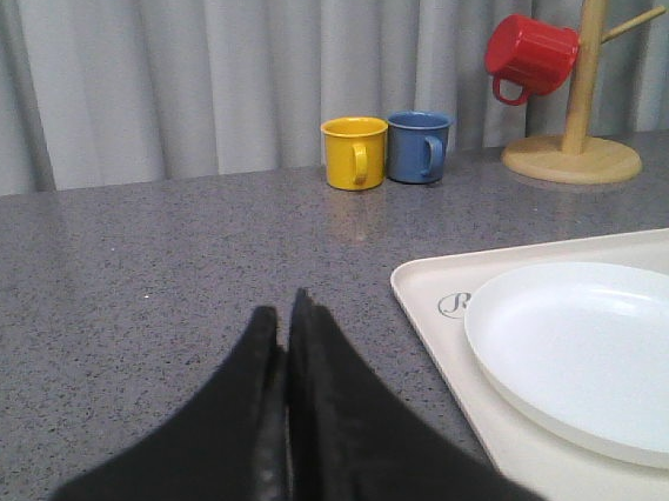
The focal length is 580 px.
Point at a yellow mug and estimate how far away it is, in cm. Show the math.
Pixel: (354, 140)
Edges: (326, 153), (385, 153)
Apparent size = 385 − 326 = 59 px
Actual size ≈ 6.6 cm
Depth = focal length × actual size / apparent size = 580 × 6.6 / 59 = 64.9 cm
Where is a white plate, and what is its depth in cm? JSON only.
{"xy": [568, 338], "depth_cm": 38.8}
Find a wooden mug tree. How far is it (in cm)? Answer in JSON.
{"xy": [573, 158], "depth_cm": 68.5}
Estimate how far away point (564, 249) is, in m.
0.49
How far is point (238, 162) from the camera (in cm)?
73.7
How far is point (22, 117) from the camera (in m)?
0.68
